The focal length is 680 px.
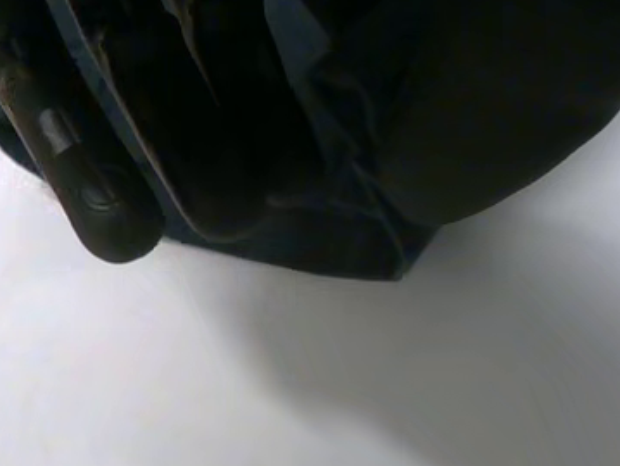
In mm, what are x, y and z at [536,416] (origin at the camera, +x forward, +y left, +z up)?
(155, -52, -42)

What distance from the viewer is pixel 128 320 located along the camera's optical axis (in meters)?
0.23

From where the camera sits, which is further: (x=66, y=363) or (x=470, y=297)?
(x=66, y=363)

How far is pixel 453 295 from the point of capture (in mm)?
176

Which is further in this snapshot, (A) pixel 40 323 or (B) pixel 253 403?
(A) pixel 40 323

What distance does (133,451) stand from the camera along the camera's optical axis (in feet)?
0.66

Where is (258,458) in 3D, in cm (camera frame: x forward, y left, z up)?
(18.2, 1.4, -6.1)

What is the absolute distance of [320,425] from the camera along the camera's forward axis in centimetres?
17.7

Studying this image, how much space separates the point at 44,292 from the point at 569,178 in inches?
7.39

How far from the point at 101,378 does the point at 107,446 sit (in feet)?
0.08

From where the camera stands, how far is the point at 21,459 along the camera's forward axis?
22.3 centimetres

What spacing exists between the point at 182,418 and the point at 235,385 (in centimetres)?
2.0

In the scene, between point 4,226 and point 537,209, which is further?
point 4,226

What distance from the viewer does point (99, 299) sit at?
23.6cm

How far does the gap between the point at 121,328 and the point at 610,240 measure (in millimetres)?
152

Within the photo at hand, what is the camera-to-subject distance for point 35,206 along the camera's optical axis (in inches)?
10.95

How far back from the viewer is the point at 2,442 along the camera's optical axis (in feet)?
0.76

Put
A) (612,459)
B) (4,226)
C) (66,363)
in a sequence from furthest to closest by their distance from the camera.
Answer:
(4,226) → (66,363) → (612,459)

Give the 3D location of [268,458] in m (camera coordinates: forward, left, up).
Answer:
(0.181, 0.011, -0.061)

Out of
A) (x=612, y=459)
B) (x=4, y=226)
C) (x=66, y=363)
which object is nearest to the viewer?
(x=612, y=459)

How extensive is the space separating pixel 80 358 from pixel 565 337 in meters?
0.16

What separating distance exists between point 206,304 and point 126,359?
0.111ft

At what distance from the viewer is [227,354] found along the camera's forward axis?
0.657 feet
